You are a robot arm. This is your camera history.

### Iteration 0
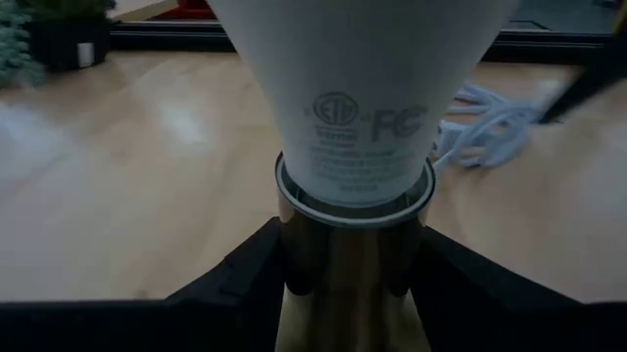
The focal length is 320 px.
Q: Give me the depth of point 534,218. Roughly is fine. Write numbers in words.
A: seventeen centimetres
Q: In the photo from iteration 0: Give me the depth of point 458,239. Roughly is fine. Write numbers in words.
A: sixteen centimetres

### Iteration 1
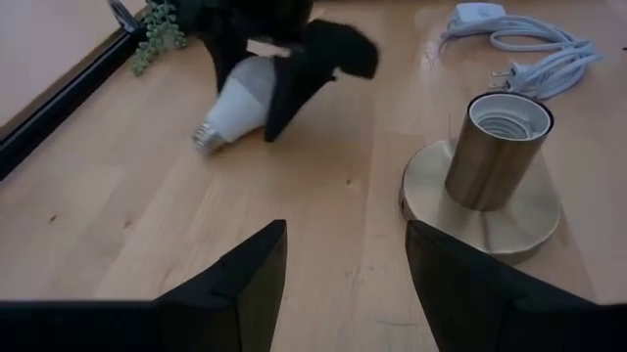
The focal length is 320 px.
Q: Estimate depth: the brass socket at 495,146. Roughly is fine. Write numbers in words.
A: sixteen centimetres
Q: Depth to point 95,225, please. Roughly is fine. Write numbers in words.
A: twenty-five centimetres

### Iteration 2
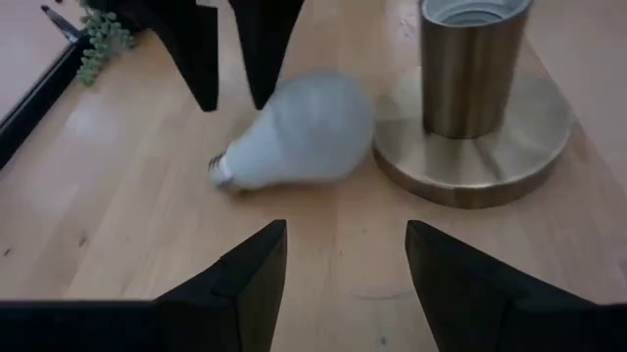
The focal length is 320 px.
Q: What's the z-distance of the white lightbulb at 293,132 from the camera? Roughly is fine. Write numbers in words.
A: sixteen centimetres
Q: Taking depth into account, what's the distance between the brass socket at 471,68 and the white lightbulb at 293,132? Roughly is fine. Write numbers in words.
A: eight centimetres
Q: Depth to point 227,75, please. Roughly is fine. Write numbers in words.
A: twenty-nine centimetres
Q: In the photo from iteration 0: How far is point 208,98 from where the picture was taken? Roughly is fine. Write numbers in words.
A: twenty-nine centimetres
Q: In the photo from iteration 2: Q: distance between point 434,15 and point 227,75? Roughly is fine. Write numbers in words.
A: twenty-one centimetres
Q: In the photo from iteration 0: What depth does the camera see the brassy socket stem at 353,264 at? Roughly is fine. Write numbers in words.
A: seven centimetres
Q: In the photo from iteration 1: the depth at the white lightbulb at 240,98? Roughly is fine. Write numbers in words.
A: twenty-seven centimetres
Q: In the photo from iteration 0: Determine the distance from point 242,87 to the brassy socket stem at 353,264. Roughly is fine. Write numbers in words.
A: twenty-seven centimetres
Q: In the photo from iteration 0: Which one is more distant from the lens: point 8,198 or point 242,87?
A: point 242,87
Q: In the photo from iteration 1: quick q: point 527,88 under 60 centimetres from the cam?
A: yes
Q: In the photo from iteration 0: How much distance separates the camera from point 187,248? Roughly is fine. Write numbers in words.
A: fifteen centimetres
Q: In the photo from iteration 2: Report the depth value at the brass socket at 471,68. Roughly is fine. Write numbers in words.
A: thirteen centimetres
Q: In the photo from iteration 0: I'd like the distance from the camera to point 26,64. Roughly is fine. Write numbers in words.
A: thirty-three centimetres
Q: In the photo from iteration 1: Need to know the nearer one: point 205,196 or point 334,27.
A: point 334,27
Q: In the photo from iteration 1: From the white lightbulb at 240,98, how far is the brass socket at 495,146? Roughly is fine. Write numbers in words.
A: twenty centimetres
